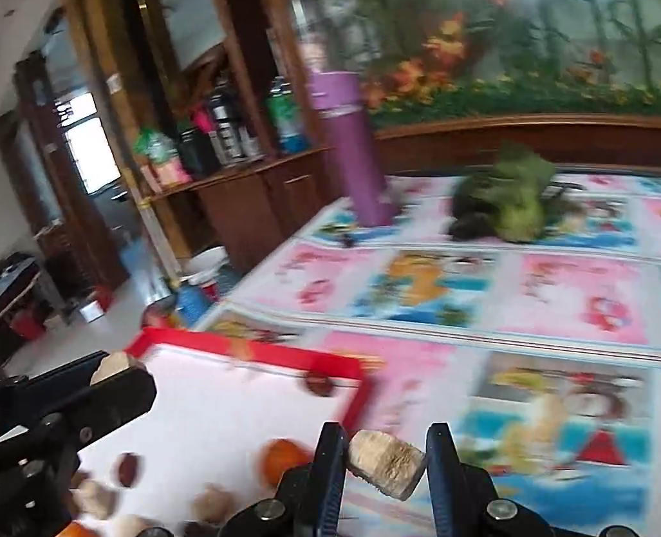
How far is it from the point at [112, 179] over to the pale chunk at [387, 464]?
A. 2759.9cm
B. 568.4cm
C. 1629.8cm
D. 962.5cm
Answer:
B
how far the point at [288, 395] from the point at [212, 420]
A. 3.8cm
B. 6.5cm
C. 2.3cm
Answer:
B
Depth of the point at [465, 510] from the viewer?
A. 13.0cm
B. 6.9cm
Answer:
B
depth from camera for the pale chunk at [387, 464]
A. 4.4cm
B. 9.7cm
Answer:
B
Can you estimate how far the point at [293, 40] is from the point at [465, 510]?
A. 39.6cm
B. 20.0cm
C. 78.5cm
D. 155.7cm
Answer:
D
Does the camera see the point at [288, 395] at a greater distance than the point at [316, 499]?
A. Yes
B. No
Answer:
A
